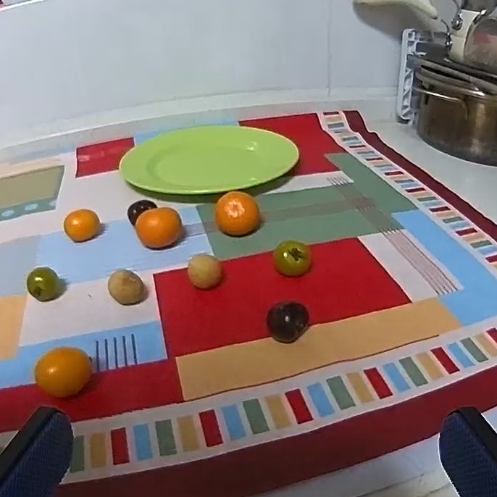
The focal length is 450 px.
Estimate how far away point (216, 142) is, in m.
0.60
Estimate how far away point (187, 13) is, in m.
0.55
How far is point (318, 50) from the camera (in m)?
0.63
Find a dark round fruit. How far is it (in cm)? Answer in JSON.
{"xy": [287, 319], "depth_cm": 29.3}
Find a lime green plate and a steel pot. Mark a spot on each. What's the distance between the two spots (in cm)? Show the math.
Lime green plate: pixel (191, 161), depth: about 55.8 cm
Steel pot: pixel (473, 125), depth: about 54.7 cm
Difference across the image: about 39.2 cm
Depth difference = 55.8 - 54.7 = 1.1 cm
Straight-line distance = sqrt(difference across the image^2 + depth difference^2) = sqrt(39.2^2 + 1.1^2) = 39.2 cm
